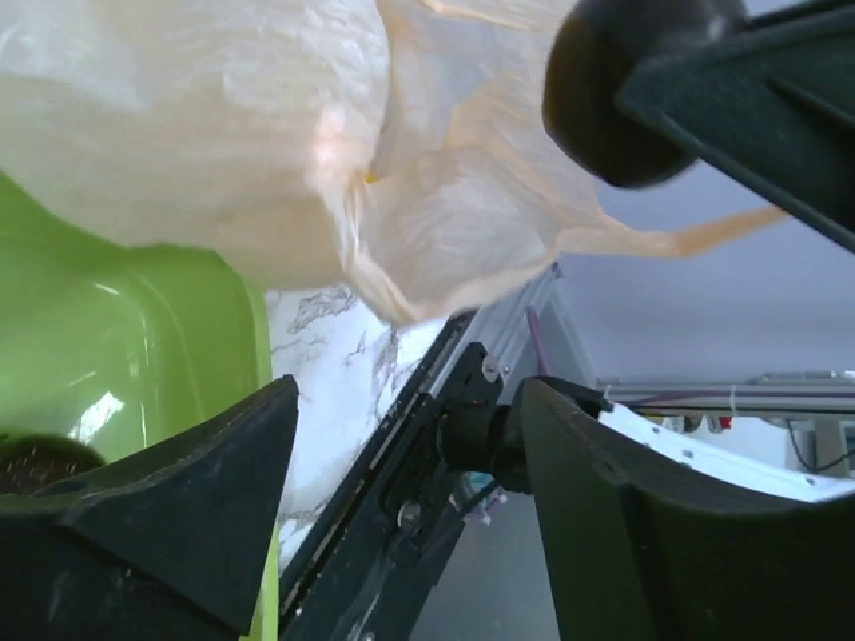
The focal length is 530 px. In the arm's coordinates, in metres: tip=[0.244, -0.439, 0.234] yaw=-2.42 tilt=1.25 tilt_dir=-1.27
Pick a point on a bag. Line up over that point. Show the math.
Bag: at (267, 134)
Where the gripper would land: (117, 402)
Offset right in the image ≈ -0.044 m (measured parallel to the ground, though from here the point appears right of the landing spot)
Offset up in the image ≈ 0.064 m
Image right, in the arm's axes = (cos(yaw), sin(yaw)) = (cos(-2.42), sin(-2.42)) = (-0.751, -0.661)
Image up, in the arm's axes = (-sin(yaw), cos(yaw)) = (0.661, -0.751)
Move = offset right × image right + offset up × image up = -0.044 × (-0.751, -0.661) + 0.064 × (0.661, -0.751) = (0.075, -0.019) m
New position = tip + move = (0.244, -0.439) + (0.075, -0.019) = (0.319, -0.458) m
Length of the move = √(0.075² + (-0.019)²) = 0.077 m
Lined up before moving (within 0.02 m)? 0.077 ≥ 0.02, so no
